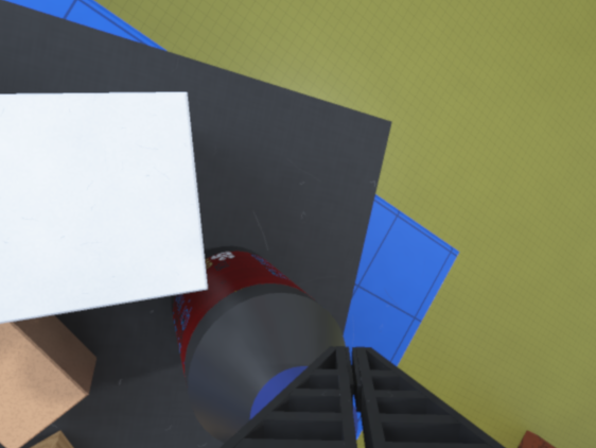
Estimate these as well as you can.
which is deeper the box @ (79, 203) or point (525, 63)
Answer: point (525, 63)
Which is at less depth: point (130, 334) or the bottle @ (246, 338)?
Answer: the bottle @ (246, 338)
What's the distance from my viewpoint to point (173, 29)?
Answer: roughly 38.1 in
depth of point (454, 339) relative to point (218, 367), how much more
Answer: roughly 48.6 in
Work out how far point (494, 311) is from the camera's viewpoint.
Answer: roughly 55.9 in
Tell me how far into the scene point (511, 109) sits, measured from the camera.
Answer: roughly 52.1 in
